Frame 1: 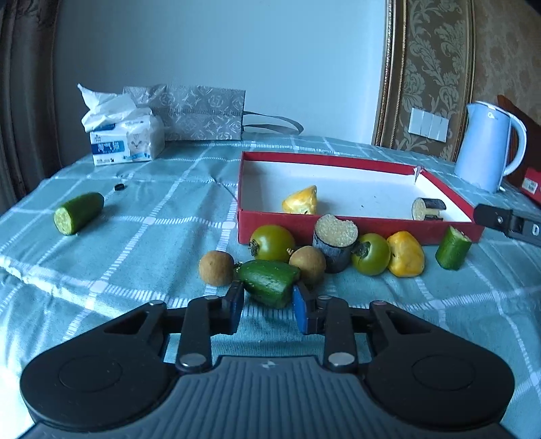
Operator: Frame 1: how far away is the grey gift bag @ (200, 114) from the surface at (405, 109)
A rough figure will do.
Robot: The 3D distance between the surface at (405, 109) and the grey gift bag @ (200, 114) comes to 65cm.
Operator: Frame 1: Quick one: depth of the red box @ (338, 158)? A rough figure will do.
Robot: The estimated depth of the red box @ (338, 158) from the camera is 39cm.
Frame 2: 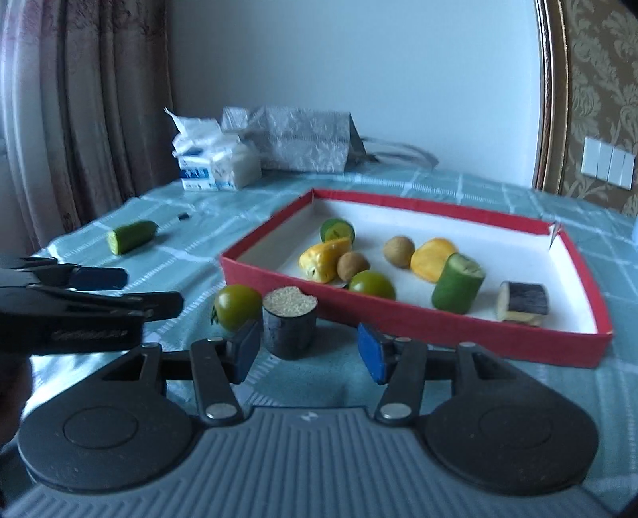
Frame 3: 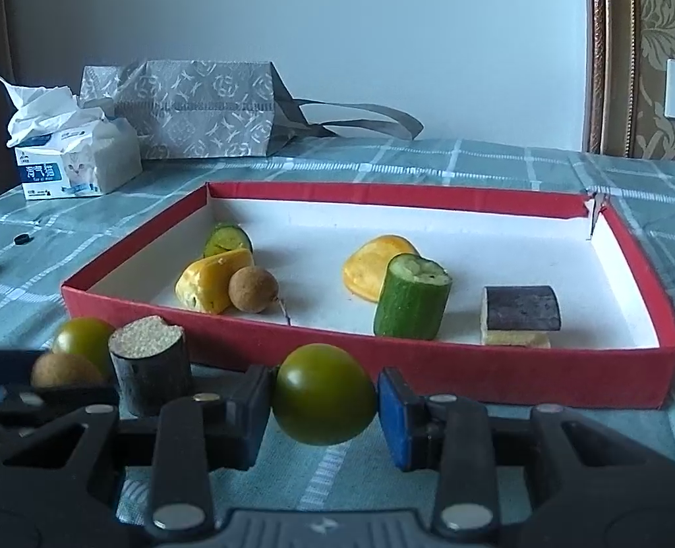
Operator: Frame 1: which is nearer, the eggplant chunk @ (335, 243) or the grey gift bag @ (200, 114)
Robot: The nearer to the camera, of the eggplant chunk @ (335, 243) and the grey gift bag @ (200, 114), is the eggplant chunk.
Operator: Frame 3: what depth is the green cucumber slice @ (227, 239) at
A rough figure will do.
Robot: Looking through the camera, the green cucumber slice @ (227, 239) is about 30cm away.
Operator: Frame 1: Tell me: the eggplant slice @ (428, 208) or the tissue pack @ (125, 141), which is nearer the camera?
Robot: Of the eggplant slice @ (428, 208) and the tissue pack @ (125, 141), the lower depth value goes to the eggplant slice.
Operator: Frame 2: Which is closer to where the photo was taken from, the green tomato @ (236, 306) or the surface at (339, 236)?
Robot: Of the two, the green tomato @ (236, 306) and the surface at (339, 236), the one nearest the camera is the green tomato @ (236, 306).
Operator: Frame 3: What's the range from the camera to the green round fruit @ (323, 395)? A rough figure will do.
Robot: Seen from the camera, the green round fruit @ (323, 395) lies at a depth of 13cm.
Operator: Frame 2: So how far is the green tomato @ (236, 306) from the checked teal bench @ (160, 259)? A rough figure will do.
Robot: Measured point to point, the green tomato @ (236, 306) and the checked teal bench @ (160, 259) are 17cm apart.
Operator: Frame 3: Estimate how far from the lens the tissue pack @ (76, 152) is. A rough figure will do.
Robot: Seen from the camera, the tissue pack @ (76, 152) lies at a depth of 47cm.
